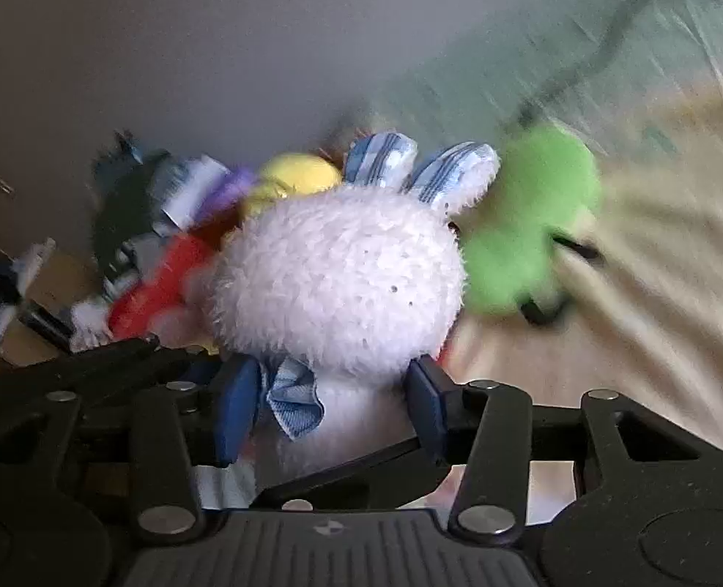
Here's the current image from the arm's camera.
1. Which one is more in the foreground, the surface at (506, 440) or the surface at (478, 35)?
The surface at (506, 440)
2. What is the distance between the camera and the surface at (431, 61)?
718 mm
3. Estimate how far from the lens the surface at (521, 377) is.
313 mm
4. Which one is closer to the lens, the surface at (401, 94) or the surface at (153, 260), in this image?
The surface at (401, 94)
